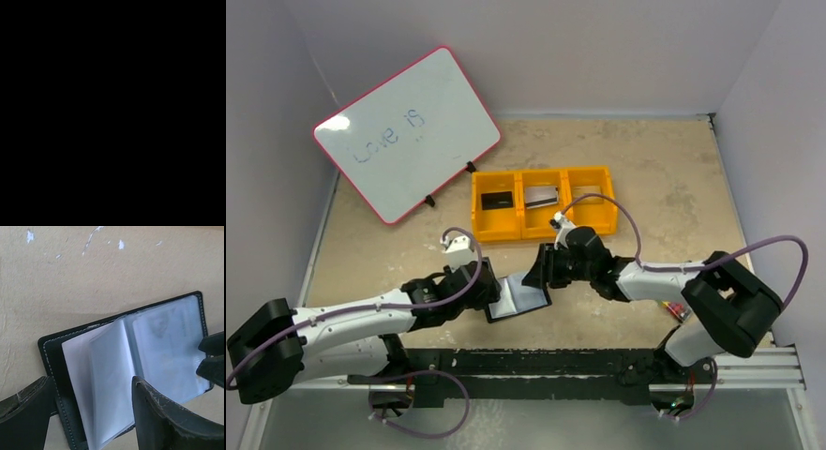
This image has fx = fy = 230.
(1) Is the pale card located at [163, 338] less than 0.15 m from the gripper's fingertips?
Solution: Yes.
